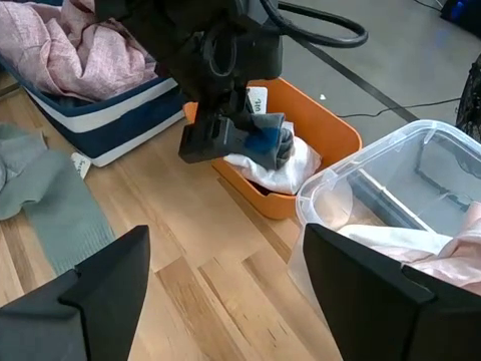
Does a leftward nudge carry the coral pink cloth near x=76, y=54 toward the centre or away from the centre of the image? Away from the centre
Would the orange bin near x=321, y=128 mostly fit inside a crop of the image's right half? Yes
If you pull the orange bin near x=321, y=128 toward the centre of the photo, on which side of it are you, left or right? Left
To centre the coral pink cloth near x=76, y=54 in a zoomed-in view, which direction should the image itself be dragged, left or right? Right
